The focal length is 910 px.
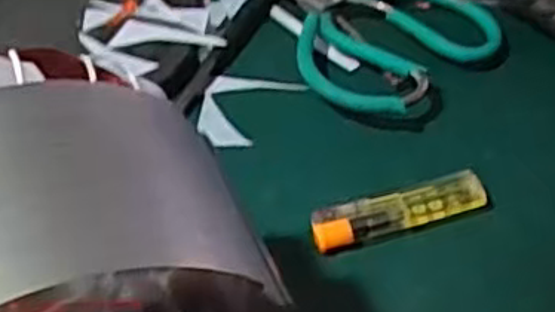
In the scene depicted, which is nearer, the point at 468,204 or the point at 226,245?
the point at 226,245

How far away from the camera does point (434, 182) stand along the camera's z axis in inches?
18.11

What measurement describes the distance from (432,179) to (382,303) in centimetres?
8.0

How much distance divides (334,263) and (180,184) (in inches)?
5.30

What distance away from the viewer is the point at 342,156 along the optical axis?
19.37 inches

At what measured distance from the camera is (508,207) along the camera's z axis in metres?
0.455

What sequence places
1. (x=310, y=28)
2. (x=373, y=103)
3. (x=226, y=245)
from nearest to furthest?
(x=226, y=245) < (x=373, y=103) < (x=310, y=28)

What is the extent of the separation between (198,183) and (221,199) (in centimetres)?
1.0

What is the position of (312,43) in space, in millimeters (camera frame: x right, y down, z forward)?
(21, -67, 544)

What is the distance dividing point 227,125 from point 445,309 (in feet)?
0.554

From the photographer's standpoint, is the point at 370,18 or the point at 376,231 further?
the point at 370,18

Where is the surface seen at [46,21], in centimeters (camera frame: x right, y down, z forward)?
(-14.1, -8.2, 57.0)

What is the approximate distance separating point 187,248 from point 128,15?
11.54 inches

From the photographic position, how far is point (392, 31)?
55.1 cm

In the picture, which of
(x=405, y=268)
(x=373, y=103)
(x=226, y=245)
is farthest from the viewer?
(x=373, y=103)

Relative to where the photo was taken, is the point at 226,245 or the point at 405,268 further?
the point at 405,268

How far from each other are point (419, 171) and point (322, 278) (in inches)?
3.35

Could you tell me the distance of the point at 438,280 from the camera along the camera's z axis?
1.396 ft

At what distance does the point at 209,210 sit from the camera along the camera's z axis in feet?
1.060

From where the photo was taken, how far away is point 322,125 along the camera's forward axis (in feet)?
1.672

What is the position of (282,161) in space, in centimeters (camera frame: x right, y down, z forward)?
(0.3, 0.3, 49.6)

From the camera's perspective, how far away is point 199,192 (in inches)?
12.84

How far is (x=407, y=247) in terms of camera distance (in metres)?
0.439
